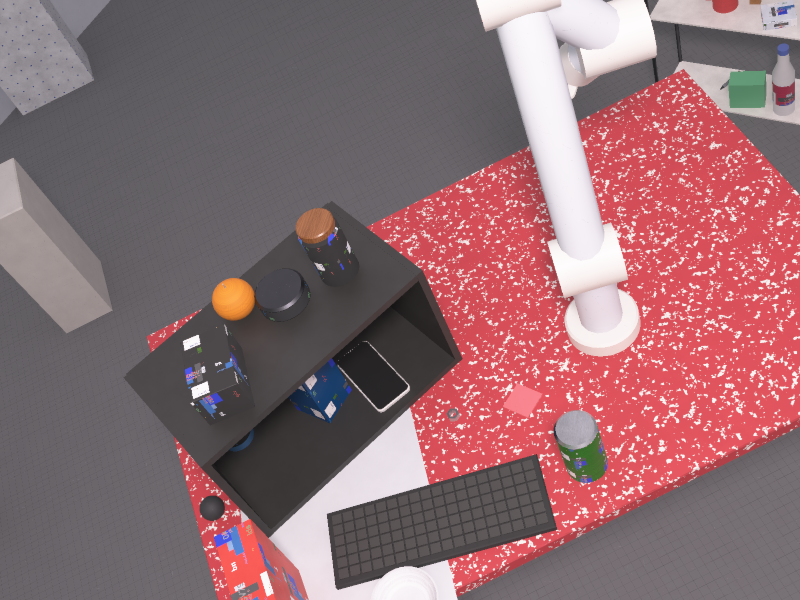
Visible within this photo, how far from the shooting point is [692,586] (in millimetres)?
2361

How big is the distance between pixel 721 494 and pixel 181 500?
4.568 feet

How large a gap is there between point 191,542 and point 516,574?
0.87 meters

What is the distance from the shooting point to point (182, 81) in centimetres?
395.5

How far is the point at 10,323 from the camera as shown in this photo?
3.47m

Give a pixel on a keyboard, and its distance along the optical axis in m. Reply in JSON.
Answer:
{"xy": [440, 521], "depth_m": 1.690}

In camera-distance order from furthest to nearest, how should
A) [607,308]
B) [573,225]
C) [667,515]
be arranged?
[667,515] > [607,308] > [573,225]

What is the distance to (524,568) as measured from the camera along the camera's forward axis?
98.28 inches

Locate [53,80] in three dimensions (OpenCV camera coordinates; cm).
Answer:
(-130.9, -82.9, 405.6)

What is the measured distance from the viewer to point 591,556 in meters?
2.47

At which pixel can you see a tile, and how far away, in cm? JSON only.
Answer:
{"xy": [522, 400], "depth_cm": 179.0}

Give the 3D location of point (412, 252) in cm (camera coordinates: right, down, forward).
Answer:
(2.4, -9.1, 205.2)

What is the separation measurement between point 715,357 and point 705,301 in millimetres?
112

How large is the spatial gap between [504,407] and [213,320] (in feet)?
1.65

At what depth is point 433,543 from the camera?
167.5 centimetres

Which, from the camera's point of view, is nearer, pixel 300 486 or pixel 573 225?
pixel 573 225

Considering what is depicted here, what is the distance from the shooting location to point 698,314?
1.79 m

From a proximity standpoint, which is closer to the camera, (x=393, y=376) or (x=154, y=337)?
(x=393, y=376)

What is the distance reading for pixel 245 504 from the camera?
66.69 inches
